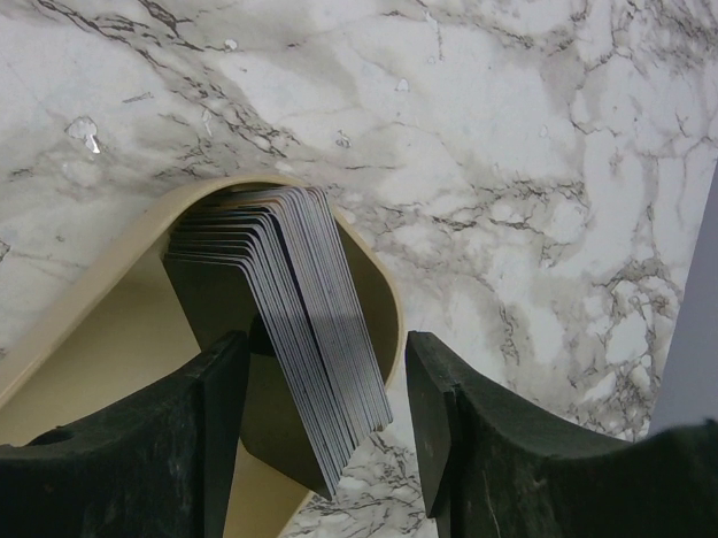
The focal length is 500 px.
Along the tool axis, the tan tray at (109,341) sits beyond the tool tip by 12 mm.
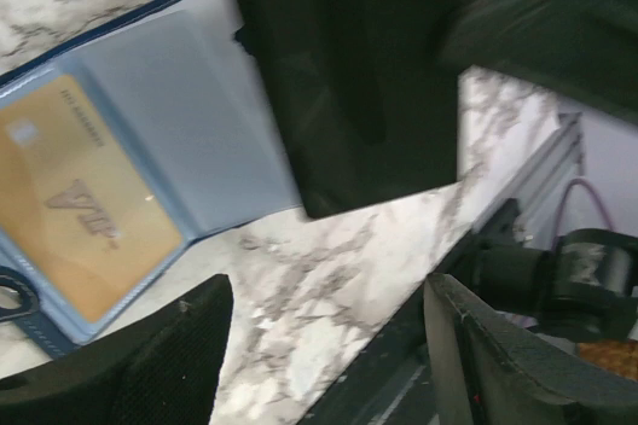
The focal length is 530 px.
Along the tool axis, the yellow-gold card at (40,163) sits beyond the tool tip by 58 mm.
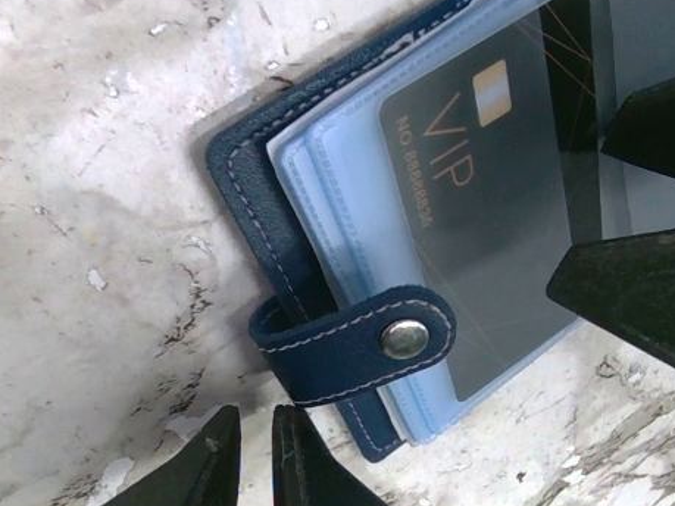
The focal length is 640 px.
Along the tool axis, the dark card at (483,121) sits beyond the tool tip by 36 mm.
